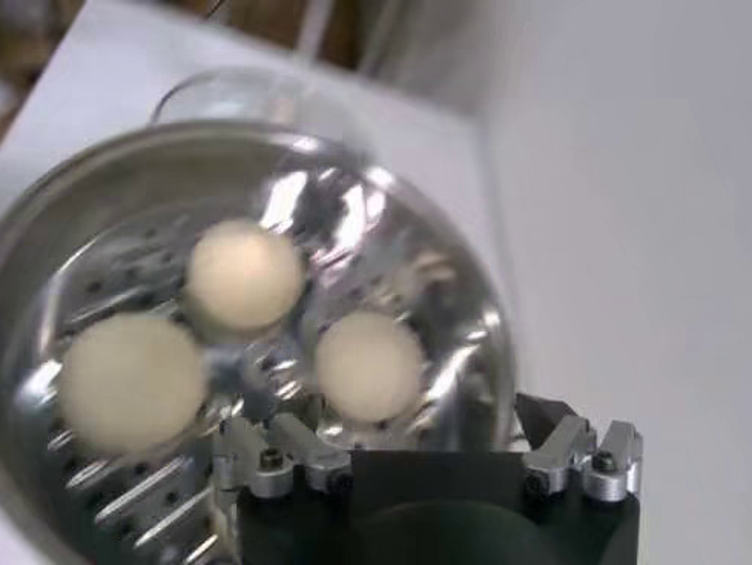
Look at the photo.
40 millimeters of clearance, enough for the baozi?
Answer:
no
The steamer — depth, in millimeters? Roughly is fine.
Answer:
256 millimeters
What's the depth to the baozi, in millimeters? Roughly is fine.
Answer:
329 millimeters
